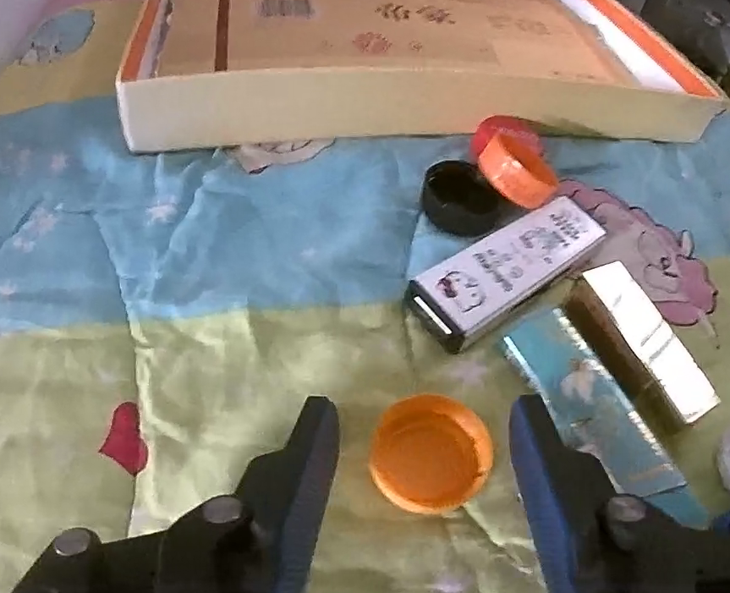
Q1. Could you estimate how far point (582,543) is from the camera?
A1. 6.7 cm

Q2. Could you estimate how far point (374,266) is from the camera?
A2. 16.7 cm

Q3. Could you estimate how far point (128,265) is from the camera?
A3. 15.6 cm

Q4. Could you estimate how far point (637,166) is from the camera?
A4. 22.0 cm

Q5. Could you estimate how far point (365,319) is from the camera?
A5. 15.5 cm

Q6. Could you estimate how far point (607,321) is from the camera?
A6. 14.6 cm

